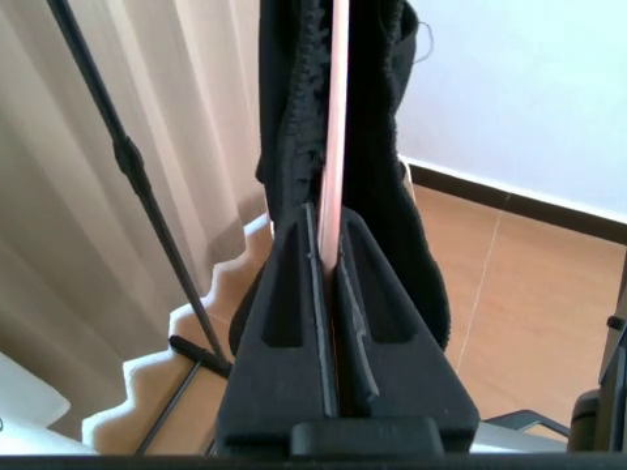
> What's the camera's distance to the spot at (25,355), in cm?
roughly 74.8 centimeters
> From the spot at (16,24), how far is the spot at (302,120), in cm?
roughly 71.0 centimeters
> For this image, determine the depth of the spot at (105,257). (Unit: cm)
roughly 90.4 centimeters
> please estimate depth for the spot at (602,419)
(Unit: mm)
roughly 319 millimeters
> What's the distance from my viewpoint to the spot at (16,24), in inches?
roughly 24.0 inches
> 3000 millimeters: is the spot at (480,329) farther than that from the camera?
no
